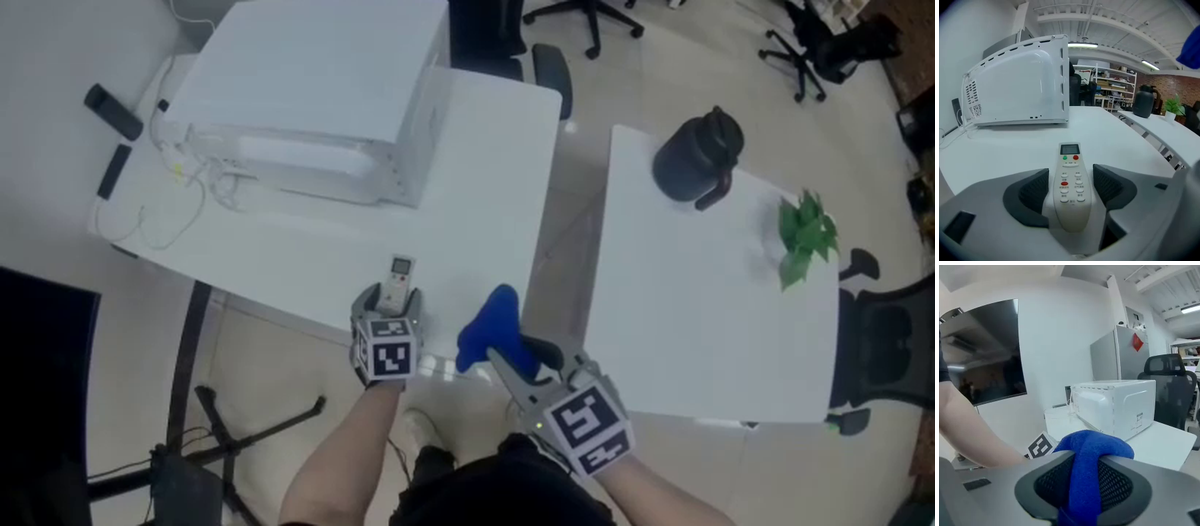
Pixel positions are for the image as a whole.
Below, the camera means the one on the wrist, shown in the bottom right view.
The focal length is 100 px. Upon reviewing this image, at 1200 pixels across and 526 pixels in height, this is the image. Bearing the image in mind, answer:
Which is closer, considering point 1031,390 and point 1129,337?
point 1129,337

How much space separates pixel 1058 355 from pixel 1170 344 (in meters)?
3.09

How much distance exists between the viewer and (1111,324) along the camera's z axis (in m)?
1.34

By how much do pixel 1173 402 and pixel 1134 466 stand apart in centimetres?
90.9

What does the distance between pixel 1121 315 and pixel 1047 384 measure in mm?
1519

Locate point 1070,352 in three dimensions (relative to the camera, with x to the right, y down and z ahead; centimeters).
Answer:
(-0.1, -54.8, 123.7)

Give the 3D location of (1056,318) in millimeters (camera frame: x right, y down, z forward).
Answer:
(-198, -973, 1136)

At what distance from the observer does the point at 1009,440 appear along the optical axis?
3.682 ft

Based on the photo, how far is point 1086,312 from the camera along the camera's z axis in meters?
1.22

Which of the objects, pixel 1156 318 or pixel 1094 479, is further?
pixel 1156 318

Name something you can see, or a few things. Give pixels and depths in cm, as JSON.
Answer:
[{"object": "blue cloth", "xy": [1087, 453], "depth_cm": 9.2}]

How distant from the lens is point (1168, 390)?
592mm

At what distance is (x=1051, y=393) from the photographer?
4.035ft

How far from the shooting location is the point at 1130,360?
84.2cm

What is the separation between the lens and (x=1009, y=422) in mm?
1110

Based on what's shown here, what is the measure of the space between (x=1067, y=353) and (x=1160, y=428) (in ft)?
3.97

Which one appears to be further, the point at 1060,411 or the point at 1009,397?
the point at 1060,411

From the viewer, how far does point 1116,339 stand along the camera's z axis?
2.608ft
